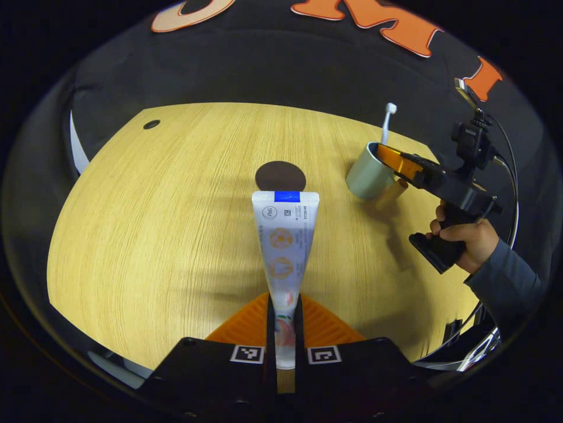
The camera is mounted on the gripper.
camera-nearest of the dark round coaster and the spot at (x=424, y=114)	the dark round coaster
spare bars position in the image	not in the image
